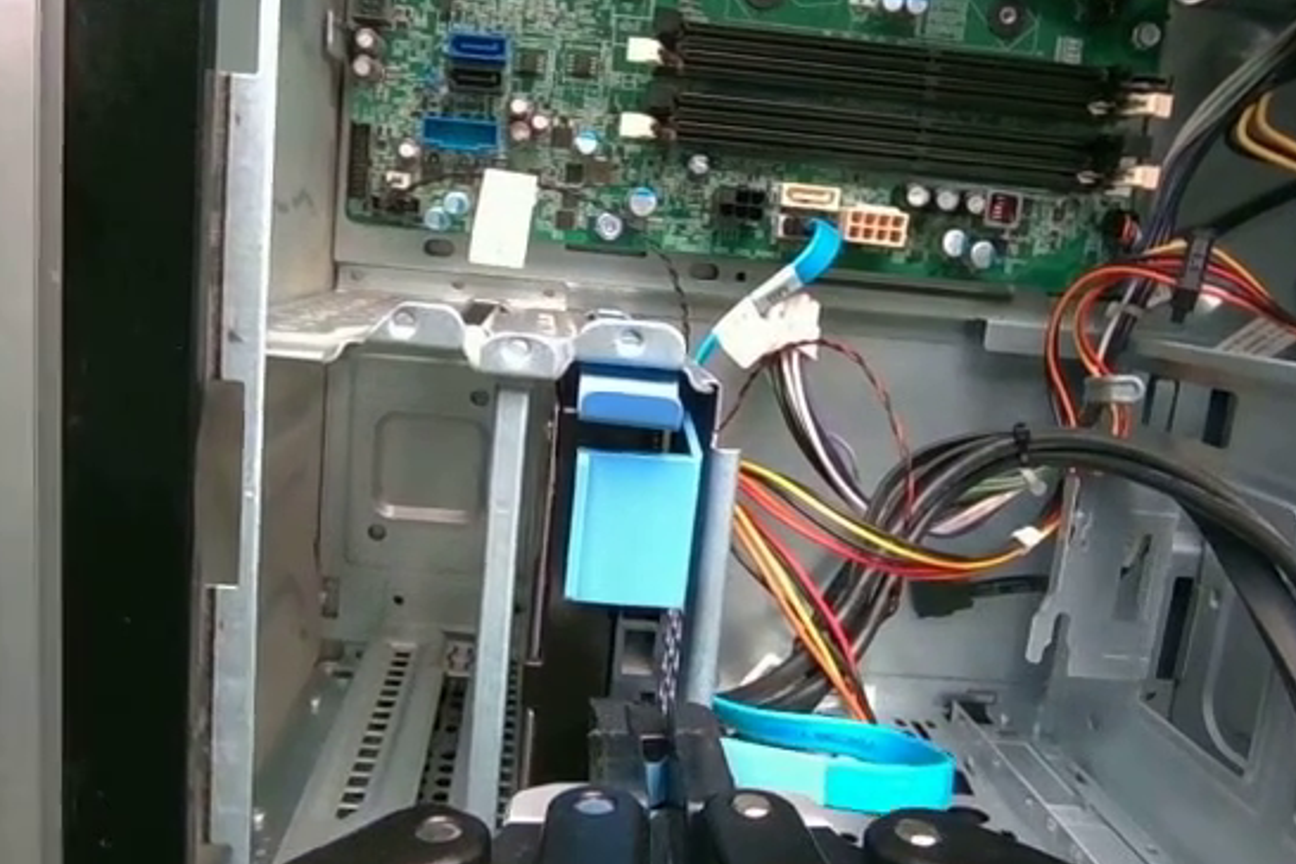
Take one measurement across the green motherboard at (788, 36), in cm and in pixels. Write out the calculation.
True size ≈ 24.4 cm
Opposite edges: (349, 16), (1158, 53)
Size in the image = √((1158 − 349)² + (53 − 16)²) = 810 px
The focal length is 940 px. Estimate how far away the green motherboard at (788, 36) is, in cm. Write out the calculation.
Distance = focal length × true size / size in the image = 940 × 24.4 / 810 = 28.3 cm
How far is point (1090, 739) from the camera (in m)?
0.296
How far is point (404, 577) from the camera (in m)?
0.317
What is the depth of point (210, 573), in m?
0.144
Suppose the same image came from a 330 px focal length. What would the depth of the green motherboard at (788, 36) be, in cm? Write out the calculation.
Distance = focal length × true size / size in the image = 330 × 24.4 / 810 = 9.9 cm
